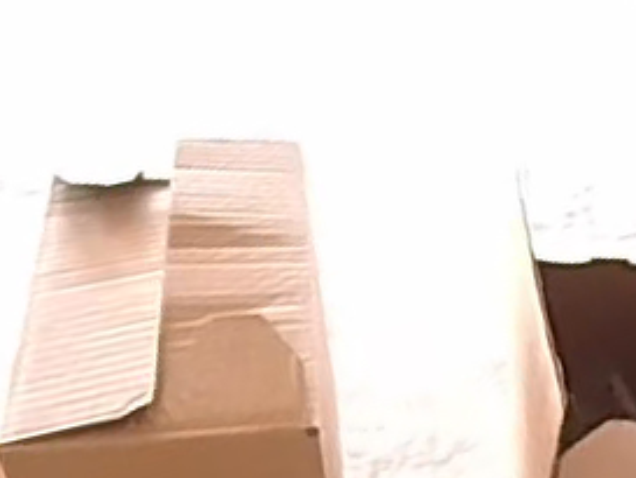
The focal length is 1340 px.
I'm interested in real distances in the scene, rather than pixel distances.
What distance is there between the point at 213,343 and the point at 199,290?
2.00 inches

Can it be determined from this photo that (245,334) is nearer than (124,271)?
Yes

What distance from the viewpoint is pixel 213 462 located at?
0.544 m

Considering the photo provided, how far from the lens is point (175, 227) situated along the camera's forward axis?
0.650 metres

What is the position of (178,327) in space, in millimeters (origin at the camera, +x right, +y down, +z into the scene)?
(-61, 39, 584)

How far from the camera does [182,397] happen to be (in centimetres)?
54.9

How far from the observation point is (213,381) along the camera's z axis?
21.74 inches

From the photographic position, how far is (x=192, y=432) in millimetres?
537

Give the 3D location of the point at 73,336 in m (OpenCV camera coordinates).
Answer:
(-0.107, 0.043, 0.593)

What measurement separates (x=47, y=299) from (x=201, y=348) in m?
0.096

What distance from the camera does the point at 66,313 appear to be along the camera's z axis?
611 millimetres

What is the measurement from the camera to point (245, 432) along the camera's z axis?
534 mm

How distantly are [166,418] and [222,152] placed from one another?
0.640 feet

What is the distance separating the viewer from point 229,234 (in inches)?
25.32

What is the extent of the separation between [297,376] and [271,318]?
0.037 m

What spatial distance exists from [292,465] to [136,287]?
125 mm

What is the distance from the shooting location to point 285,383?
21.43 inches

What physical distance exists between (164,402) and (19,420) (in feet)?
0.195

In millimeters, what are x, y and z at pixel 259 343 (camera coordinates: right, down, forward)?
(-24, 44, 561)
